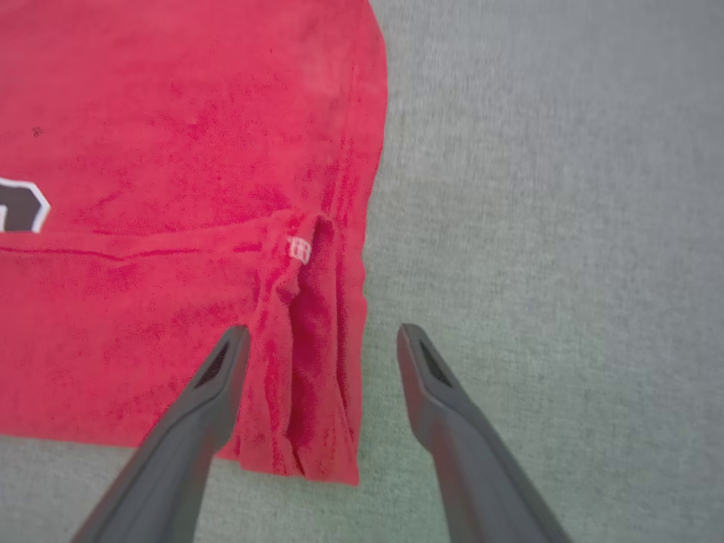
[request] what is the distance from camera to the point at x=199, y=140 minus the distance to the tiny white tag @ x=299, y=249
[reply] The point at x=199, y=140 is farther by 2.8 centimetres.
[request] how far away is the point at x=153, y=272 from the camera in this shot
[reply] It's 13.6 centimetres away.
[request] From this vantage point, how far off is the point at x=172, y=55?
[reply] Roughly 16.6 centimetres.
[request] Give me the range from the camera to the point at x=271, y=170.
[reply] It's 15.2 centimetres away.
